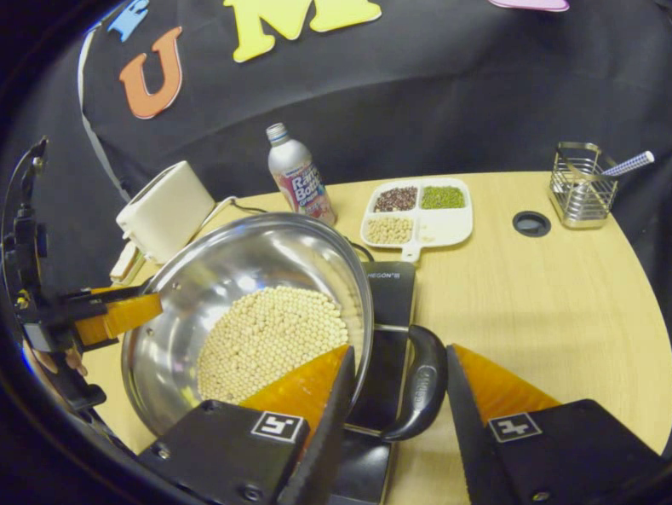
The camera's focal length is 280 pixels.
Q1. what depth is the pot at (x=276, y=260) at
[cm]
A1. It's roughly 26.4 cm from the lens.

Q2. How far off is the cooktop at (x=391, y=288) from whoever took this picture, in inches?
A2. Somewhere near 10.2 in.

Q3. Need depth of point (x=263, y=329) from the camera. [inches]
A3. The camera is 9.3 in from point (x=263, y=329).

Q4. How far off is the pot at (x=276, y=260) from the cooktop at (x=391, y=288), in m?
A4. Looks like 0.115 m.

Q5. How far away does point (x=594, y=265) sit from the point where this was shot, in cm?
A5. That's 21.4 cm.

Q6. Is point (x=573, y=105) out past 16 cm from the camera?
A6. yes

